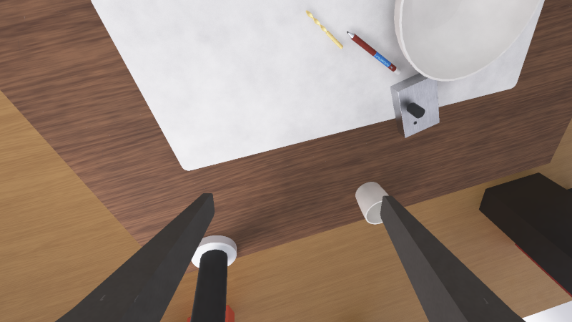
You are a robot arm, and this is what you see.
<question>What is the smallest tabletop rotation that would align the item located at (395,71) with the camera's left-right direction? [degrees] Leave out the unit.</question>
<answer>31</answer>
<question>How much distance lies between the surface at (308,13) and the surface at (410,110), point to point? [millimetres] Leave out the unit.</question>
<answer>219</answer>
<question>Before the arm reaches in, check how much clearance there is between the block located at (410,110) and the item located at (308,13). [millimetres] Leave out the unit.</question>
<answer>112</answer>
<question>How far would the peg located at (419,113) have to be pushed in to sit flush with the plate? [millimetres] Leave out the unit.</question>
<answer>23</answer>
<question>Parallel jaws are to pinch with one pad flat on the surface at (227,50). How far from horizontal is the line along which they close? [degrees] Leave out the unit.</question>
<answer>90</answer>
